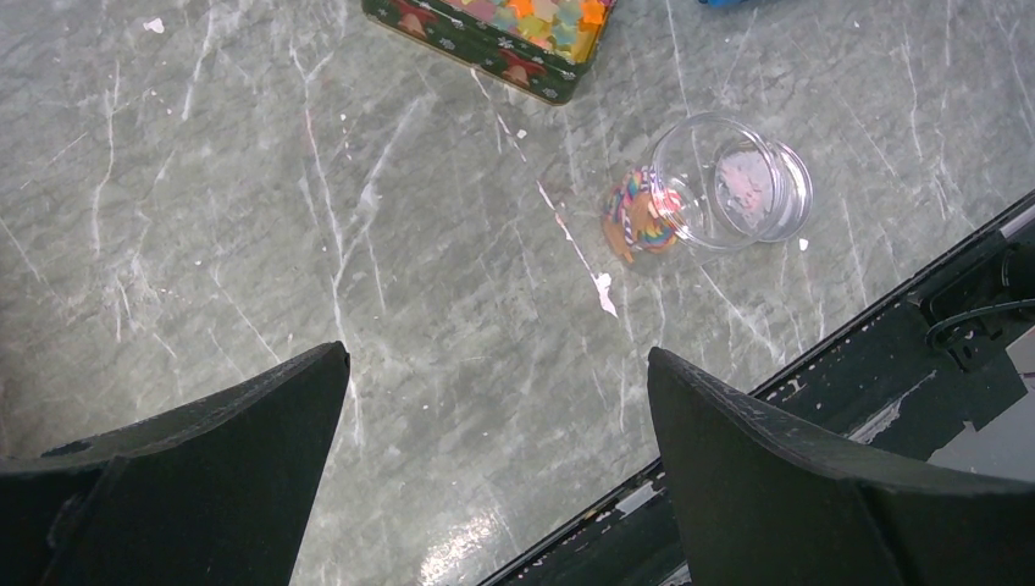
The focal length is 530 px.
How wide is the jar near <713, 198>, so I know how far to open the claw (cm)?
11.2
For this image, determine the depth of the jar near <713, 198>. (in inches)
16.4
